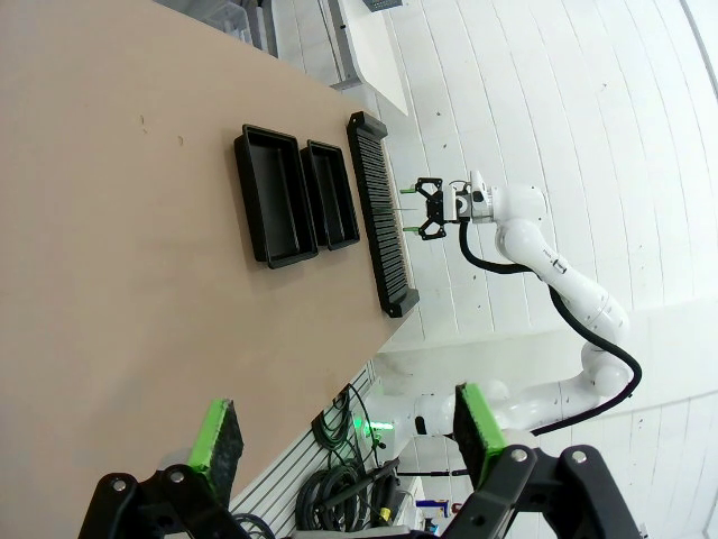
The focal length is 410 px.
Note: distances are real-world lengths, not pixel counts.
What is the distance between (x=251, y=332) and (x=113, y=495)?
1.342 feet

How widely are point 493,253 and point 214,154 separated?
172.6cm

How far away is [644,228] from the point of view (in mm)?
1632

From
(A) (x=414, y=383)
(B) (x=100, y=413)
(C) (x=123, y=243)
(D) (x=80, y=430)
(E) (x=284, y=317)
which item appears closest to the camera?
(D) (x=80, y=430)

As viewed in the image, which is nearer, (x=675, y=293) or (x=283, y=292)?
(x=283, y=292)

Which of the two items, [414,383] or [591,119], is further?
[414,383]

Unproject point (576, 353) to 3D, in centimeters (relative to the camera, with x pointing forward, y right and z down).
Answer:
(182.1, 110.2, 39.5)

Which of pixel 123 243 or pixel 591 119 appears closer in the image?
pixel 123 243

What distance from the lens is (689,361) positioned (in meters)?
1.574

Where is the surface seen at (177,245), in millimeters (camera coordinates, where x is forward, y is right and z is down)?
(392, -186, -30)

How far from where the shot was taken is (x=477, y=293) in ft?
6.665

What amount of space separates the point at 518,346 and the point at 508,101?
122.9cm

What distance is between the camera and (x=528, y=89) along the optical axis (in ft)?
5.658

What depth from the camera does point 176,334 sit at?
375 millimetres

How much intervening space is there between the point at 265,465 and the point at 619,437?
2168mm

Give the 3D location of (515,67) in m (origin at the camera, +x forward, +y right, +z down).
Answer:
(1.722, 0.779, -1.020)

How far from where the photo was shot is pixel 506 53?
1718mm

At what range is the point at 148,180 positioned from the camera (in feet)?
1.187

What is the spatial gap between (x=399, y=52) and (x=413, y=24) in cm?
17.8

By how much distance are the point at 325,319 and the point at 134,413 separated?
0.394 metres

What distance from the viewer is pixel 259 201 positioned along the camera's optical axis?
0.500m

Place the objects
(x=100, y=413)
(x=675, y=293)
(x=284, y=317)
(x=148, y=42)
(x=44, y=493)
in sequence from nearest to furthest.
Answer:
(x=44, y=493) < (x=100, y=413) < (x=148, y=42) < (x=284, y=317) < (x=675, y=293)

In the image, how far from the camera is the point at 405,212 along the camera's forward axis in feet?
6.831
